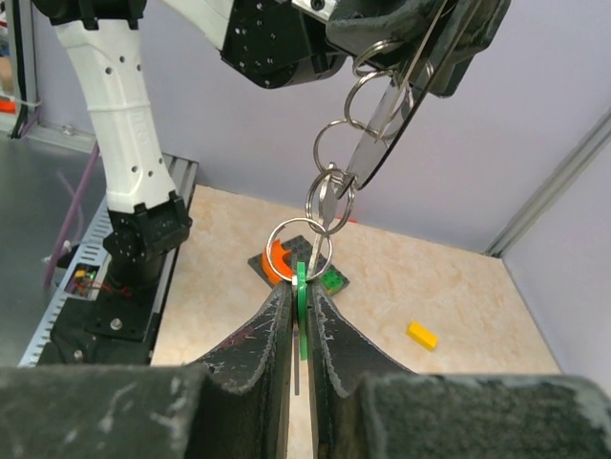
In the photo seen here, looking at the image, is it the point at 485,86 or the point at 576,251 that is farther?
the point at 576,251

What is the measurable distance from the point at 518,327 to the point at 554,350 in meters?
0.080

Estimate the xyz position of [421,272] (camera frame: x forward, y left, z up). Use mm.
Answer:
(817, -231, -85)

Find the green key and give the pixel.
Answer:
(301, 304)

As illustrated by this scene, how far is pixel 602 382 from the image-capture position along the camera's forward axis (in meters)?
0.697

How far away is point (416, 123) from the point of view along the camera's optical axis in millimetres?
776

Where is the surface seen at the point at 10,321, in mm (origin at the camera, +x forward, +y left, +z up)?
(479, 342, -107)

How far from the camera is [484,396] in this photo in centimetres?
3.2

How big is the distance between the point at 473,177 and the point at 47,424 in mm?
923

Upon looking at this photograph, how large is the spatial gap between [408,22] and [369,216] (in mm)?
765

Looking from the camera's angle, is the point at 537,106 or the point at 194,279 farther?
the point at 537,106

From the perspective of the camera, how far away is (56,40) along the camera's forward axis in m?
0.656

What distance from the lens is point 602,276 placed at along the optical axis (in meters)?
0.741

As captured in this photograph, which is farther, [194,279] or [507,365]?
[507,365]

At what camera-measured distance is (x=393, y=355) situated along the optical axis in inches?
25.21

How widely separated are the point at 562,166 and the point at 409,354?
1.746 ft

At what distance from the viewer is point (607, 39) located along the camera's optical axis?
0.684 meters

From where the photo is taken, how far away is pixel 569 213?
0.839 meters
